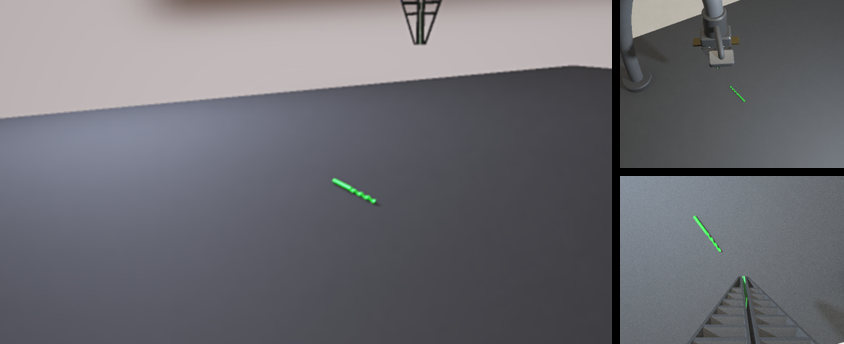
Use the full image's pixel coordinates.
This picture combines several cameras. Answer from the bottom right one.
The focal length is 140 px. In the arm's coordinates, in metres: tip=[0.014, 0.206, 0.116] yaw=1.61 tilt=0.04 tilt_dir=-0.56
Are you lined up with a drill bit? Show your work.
Drill bit: at (705, 232)
Spot straight below the gripper: (741, 240)
Gap right in the image ≈ -0.058 m
Gap up in the image ≈ 0.014 m
Image right, in the arm's axes = (cos(yaw), sin(yaw)) = (cos(1.61), sin(1.61)) = (-0.039, 0.999)
Image up, in the arm's axes = (-sin(yaw), cos(yaw)) = (-0.999, -0.039)
Move = gap right × image right + gap up × image up = -0.058 × (-0.039, 0.999) + 0.014 × (-0.999, -0.039) = (-0.012, -0.058) m
Goal = tip + move = (0.014, 0.206) + (-0.012, -0.058) = (0.002, 0.148) m
Distance to move = √((-0.012)² + (-0.058)²) = 0.059 m
Lined up (within 0.02 m)? 0.059 ≥ 0.02, so no
